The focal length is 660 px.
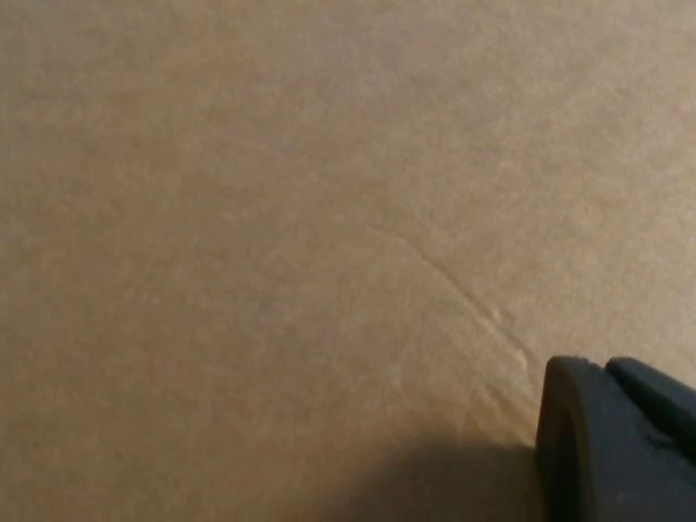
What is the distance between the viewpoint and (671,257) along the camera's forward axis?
5.82 inches

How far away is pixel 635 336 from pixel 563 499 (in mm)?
48

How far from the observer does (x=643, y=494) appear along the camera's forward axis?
2.87 inches

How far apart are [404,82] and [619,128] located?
0.055 meters

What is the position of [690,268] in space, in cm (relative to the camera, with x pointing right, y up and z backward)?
(7.7, 0.0, -14.6)

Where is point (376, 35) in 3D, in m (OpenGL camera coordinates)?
(0.009, 0.062, -0.175)

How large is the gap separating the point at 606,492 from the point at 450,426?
0.052 m

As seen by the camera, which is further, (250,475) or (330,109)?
(330,109)

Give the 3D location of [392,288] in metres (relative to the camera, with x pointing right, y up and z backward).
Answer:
(0.010, -0.004, -0.134)

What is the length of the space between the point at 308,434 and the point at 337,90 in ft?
0.282

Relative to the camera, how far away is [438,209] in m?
0.146

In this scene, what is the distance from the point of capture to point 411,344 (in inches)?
5.05

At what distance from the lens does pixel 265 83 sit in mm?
161

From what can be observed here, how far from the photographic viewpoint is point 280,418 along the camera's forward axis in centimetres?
12.1

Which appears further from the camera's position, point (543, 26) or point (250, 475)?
point (543, 26)

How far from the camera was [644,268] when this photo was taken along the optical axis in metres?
0.145

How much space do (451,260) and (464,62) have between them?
6.3 centimetres

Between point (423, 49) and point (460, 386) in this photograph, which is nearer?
point (460, 386)

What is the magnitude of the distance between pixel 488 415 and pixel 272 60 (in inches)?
3.95

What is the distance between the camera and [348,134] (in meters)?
0.156

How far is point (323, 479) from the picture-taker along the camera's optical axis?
11.6 centimetres
